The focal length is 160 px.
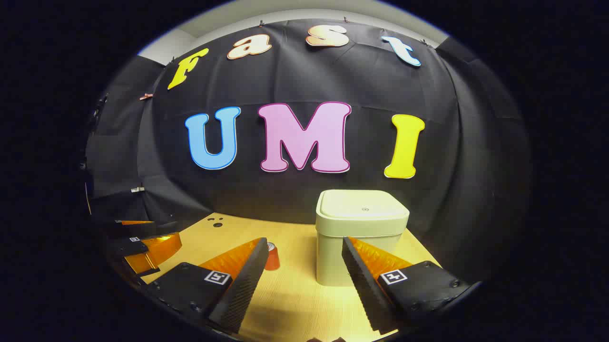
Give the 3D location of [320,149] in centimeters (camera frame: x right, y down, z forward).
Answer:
(6.1, -11.2, 56.2)

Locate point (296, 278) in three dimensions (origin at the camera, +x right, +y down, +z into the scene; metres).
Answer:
(-0.024, 0.359, 0.374)

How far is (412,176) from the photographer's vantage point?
1.800 ft

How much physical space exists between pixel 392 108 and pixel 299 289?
0.76 metres

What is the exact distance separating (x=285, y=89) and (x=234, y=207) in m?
0.71

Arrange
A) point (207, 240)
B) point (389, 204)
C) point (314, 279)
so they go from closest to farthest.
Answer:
point (389, 204), point (314, 279), point (207, 240)

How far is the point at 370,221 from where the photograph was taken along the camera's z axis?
0.24m

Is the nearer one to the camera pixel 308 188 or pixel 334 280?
pixel 334 280

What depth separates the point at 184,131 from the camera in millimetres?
574

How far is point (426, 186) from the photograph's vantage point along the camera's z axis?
0.55m

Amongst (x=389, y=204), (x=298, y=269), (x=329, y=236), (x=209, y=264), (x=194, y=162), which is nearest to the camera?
(x=209, y=264)

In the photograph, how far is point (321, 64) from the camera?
44.4 centimetres

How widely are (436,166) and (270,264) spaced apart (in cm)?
80.6

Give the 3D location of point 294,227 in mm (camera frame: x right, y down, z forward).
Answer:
(-50, 287, 711)

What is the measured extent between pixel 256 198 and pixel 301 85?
0.59m

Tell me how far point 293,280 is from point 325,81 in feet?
2.54

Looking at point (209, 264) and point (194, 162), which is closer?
point (209, 264)

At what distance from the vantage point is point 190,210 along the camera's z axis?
0.78 meters

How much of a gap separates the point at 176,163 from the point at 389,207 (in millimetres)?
998

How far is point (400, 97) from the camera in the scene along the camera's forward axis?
44.0 centimetres

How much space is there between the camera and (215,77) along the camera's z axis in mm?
468

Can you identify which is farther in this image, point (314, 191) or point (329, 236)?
point (314, 191)

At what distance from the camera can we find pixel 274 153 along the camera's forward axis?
0.59m
